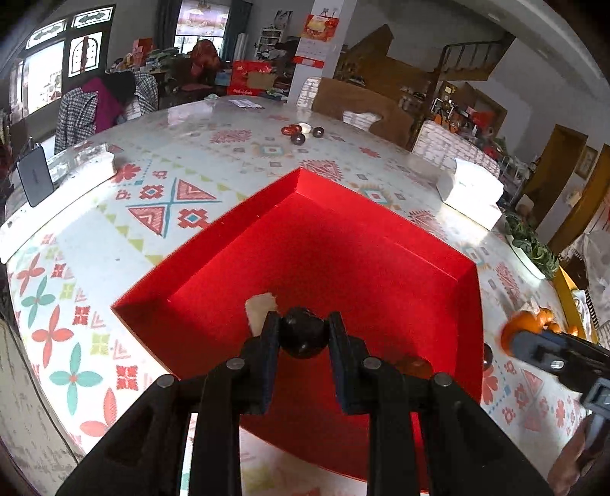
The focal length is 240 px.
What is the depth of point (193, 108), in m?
0.487
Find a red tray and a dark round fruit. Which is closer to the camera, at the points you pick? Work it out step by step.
Red tray: at (310, 242), depth ≈ 21.8 cm
Dark round fruit: at (304, 333), depth ≈ 11.0 cm
Depths: 11.0 < 21.8
Answer: dark round fruit
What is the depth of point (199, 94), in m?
2.321
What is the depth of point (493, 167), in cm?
68.9
